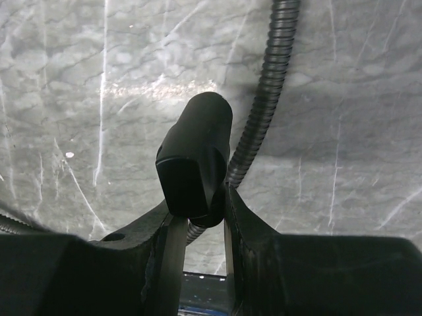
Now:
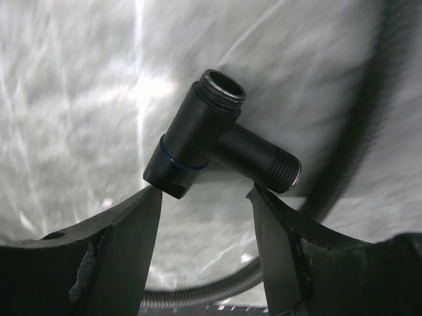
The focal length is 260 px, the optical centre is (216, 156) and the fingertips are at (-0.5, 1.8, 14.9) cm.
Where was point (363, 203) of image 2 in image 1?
[274, 170]
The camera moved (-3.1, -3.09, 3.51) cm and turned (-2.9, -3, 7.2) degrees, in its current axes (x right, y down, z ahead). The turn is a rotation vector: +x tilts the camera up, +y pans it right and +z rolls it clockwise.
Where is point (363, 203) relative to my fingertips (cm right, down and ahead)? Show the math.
Same point in image 1: (274, 170)
Lens distortion: small
Corrected for the turn = (274, 170) rotated by (2.9, 3, -7.2) degrees = (289, 149)
Shift in x = 289 - 363 = -74 px
Pixels from centre = 289 - 216 = 73 px
Depth = (focal length × move right - pixels from centre × move ahead) / shift = (260 × (-3.1) - 73 × 3.51) / (-74) = (-806 - 256.23) / (-74) = -1062.23 / (-74) = 14.4 cm
Right of the camera = (x - centre x) × depth / focal length = (363 - 216) × 14.4 / 260 = 8.1 cm
Down from the camera = (y - centre y) × depth / focal length = (203 - 156) × 14.4 / 260 = 2.6 cm
Offset = (right, down, depth) - fingertips = (8.1, 2.6, 14.4) - (-0.5, 1.8, 14.9) = (8.6, 0.8, -0.5) cm
Between the fingers? no
